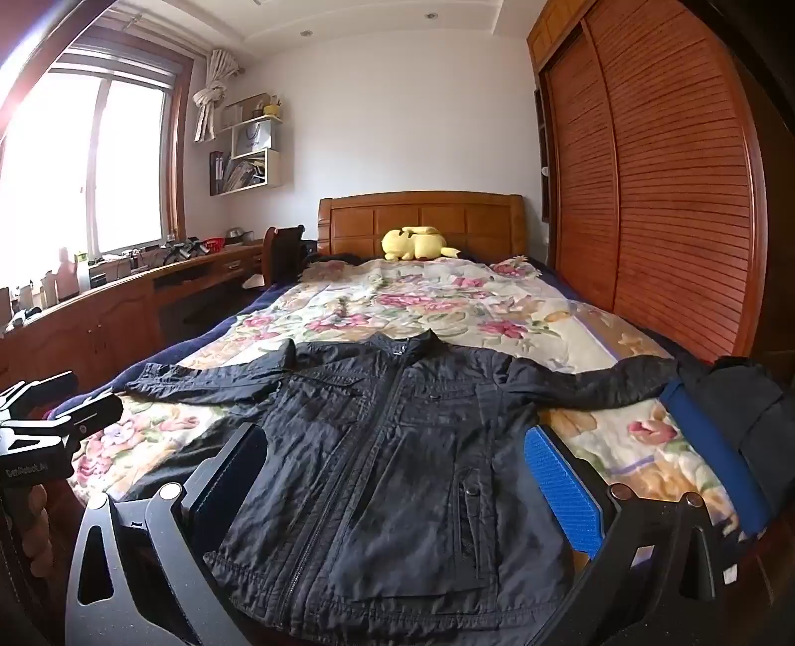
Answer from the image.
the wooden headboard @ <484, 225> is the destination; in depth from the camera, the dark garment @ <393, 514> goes farther
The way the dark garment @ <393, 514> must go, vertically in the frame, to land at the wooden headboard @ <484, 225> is up.
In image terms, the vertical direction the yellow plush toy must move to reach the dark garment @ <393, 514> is down.
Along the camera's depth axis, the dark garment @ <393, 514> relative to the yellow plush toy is closer.
